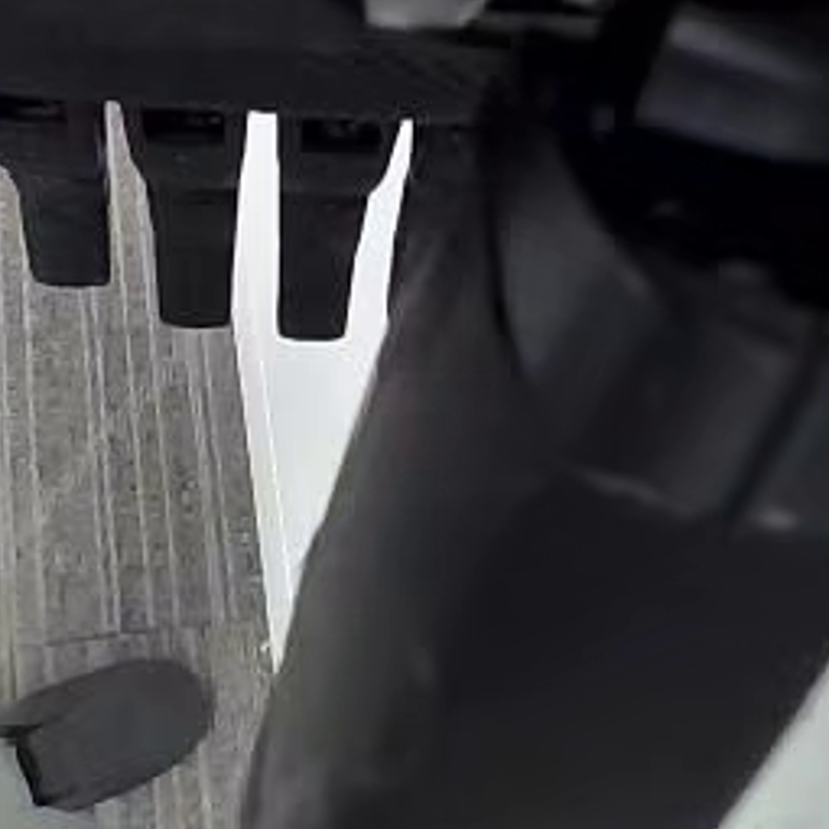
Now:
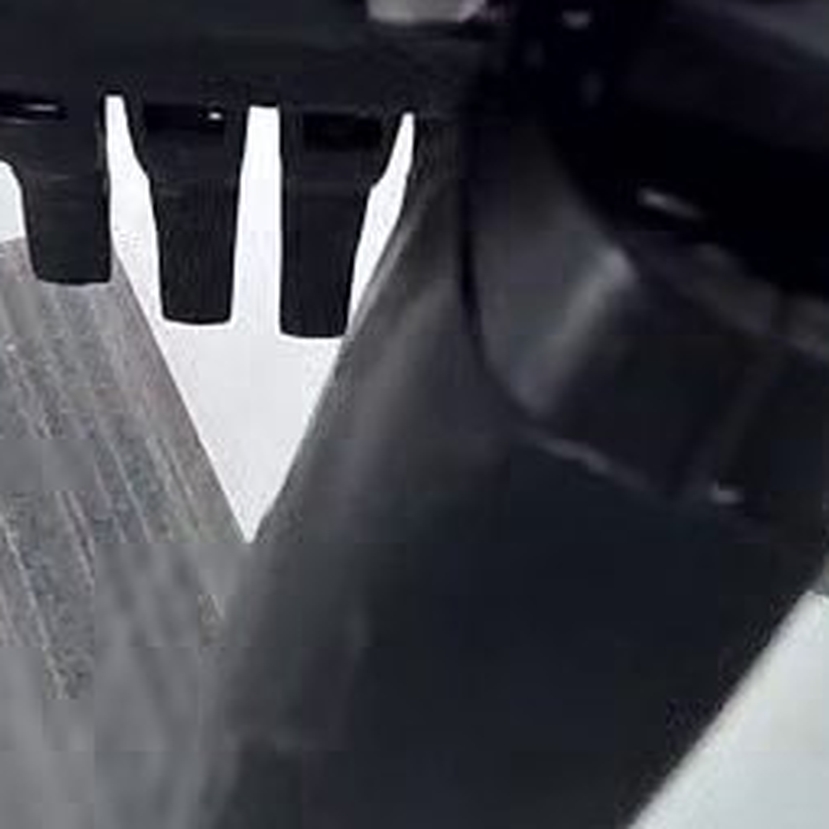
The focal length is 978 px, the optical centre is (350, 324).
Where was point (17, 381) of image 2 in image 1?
hidden
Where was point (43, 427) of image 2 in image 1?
hidden
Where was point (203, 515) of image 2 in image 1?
[201, 345]
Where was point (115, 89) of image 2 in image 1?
on the gripper
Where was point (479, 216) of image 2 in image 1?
on the gripper
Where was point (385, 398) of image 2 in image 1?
on the gripper
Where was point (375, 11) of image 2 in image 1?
on the gripper
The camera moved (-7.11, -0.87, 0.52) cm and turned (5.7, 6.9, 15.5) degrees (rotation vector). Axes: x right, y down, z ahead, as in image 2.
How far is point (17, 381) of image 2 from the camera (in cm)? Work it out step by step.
Match in image 1: hidden, so can't triangulate
Depth ≈ 70.2 cm
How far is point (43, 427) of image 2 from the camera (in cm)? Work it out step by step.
Match in image 1: hidden, so can't triangulate
Depth ≈ 68.9 cm
